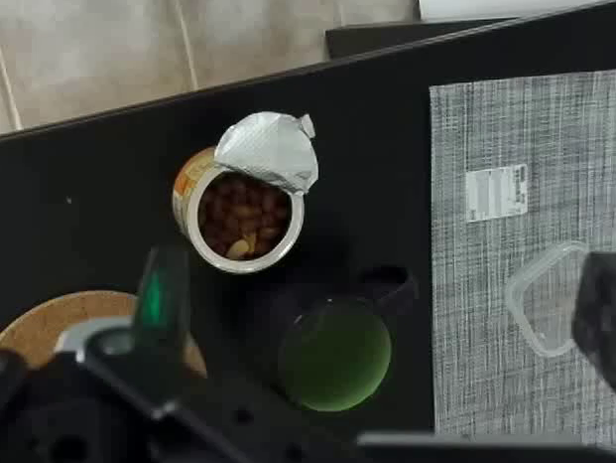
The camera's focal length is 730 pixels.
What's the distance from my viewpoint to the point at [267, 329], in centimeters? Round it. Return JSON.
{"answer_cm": 52}
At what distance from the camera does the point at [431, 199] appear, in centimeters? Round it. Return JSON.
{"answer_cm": 64}
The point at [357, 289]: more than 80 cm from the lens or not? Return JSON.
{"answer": false}
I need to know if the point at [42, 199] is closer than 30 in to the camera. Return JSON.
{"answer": true}
